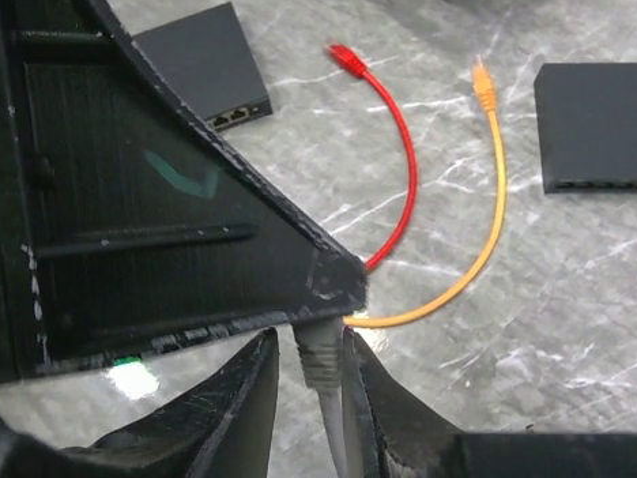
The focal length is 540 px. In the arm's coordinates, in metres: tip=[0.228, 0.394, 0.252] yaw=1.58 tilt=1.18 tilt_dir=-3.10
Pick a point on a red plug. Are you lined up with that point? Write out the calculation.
Red plug: at (345, 56)
Going straight down, the gripper lands at: (306, 345)
Gap right in the image: about 0.001 m
Gap up in the image: about 0.281 m
Image right, in the arm's axes = (cos(yaw), sin(yaw)) = (cos(1.58), sin(1.58)) = (-0.009, 1.000)
Image up, in the arm's axes = (-sin(yaw), cos(yaw)) = (-1.000, -0.009)
Move = gap right * image right + gap up * image up = 0.001 * (-0.009, 1.000) + 0.281 * (-1.000, -0.009) = (-0.281, -0.002) m
Target = tip + move = (0.228, 0.394) + (-0.281, -0.002) = (-0.053, 0.392) m
Distance to move = sqrt((-0.281)^2 + (-0.002)^2) = 0.281 m
Lined up (within 0.02 m)? 0.281 >= 0.02, so no
